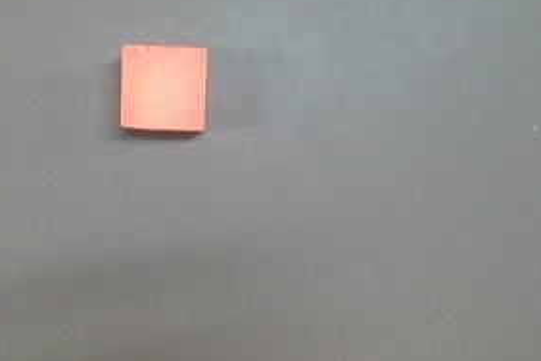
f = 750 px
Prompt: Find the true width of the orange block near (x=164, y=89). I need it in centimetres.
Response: 6.7 cm

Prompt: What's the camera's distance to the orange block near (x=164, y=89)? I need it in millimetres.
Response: 550 mm

